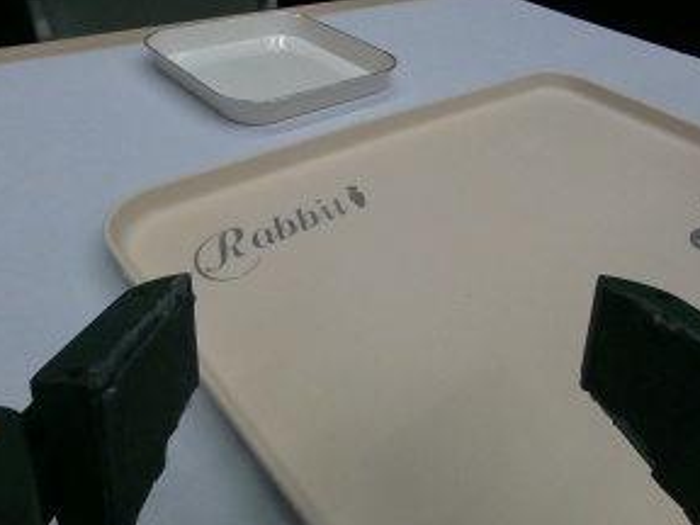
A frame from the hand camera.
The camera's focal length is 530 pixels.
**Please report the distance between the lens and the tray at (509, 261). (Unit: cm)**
26.1cm.

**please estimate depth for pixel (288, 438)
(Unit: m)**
0.179m.

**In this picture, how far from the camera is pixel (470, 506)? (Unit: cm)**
16.5cm.

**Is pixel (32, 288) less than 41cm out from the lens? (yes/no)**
Yes.

